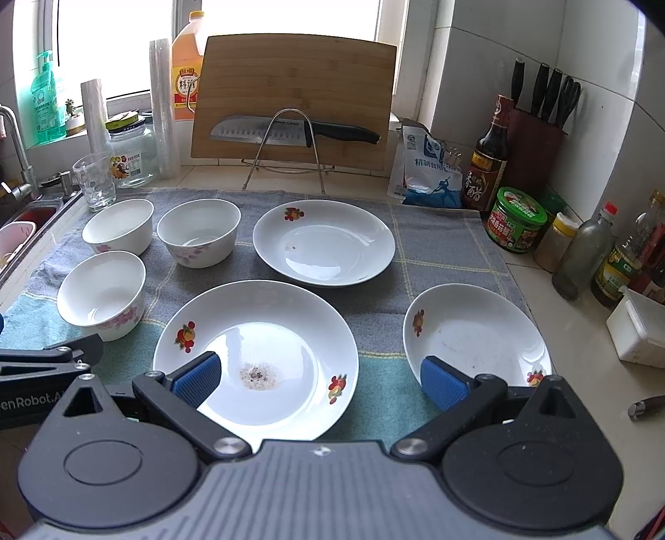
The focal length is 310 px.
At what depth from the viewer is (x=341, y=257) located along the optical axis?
41.5cm

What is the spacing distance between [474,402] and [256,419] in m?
0.216

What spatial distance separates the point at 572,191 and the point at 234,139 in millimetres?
652

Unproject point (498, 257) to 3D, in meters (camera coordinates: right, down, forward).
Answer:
(0.301, -0.043, 0.462)

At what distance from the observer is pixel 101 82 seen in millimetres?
423

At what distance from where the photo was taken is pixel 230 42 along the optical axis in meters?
0.434

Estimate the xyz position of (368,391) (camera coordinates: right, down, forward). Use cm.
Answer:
(4.4, 10.4, 28.0)

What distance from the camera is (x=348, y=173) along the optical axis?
641 millimetres

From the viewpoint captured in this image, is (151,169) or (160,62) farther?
(151,169)

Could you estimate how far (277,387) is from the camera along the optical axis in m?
0.270

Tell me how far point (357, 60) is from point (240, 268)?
429 millimetres

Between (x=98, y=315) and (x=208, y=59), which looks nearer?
(x=98, y=315)

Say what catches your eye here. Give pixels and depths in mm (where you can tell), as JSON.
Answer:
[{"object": "knife", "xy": [291, 131], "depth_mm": 499}, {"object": "small plate", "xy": [478, 332], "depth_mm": 334}, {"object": "cutting board", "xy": [295, 97], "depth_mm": 482}, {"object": "table", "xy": [582, 374]}]

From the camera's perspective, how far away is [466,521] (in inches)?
1.31

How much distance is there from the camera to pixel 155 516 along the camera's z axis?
1.27 inches

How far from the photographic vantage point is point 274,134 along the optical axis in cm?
50.2

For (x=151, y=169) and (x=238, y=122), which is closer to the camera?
(x=238, y=122)

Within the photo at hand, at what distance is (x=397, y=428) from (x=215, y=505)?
0.827 ft
